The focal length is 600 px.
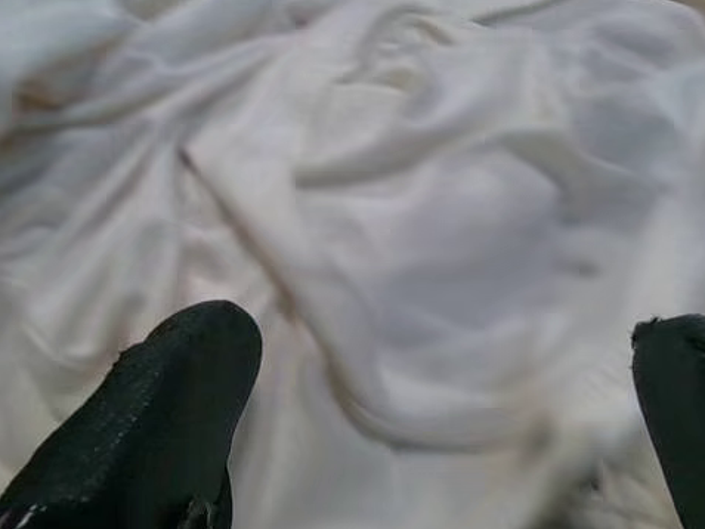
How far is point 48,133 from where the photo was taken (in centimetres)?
17.4

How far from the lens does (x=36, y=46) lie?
167 millimetres

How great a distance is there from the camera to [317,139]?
175 mm

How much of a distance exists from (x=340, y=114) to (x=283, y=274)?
0.191ft

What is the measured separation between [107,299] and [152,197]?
0.107 feet

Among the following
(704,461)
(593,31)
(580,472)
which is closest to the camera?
(704,461)

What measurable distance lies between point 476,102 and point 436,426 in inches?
3.76

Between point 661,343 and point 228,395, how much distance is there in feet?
0.213

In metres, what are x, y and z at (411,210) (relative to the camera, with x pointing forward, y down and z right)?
(0.160, -0.014, 0.016)

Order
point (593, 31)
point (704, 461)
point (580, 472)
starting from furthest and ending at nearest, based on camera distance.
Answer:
point (593, 31)
point (580, 472)
point (704, 461)

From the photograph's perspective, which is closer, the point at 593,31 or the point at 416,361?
the point at 416,361

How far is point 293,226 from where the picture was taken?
0.514 feet

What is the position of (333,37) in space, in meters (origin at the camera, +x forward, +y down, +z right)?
(0.213, -0.078, -0.006)

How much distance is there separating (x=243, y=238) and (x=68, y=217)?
0.055 metres

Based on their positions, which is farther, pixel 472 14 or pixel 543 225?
pixel 472 14

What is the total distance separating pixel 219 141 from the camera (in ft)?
0.585

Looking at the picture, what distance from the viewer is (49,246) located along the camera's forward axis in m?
0.172

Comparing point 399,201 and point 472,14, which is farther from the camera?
point 472,14

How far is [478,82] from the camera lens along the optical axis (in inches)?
7.31

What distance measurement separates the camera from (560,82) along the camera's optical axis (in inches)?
7.50

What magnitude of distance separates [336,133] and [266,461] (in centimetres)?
9.2

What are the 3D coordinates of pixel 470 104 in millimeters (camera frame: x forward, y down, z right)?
(178, -47, 35)

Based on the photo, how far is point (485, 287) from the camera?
0.510 feet
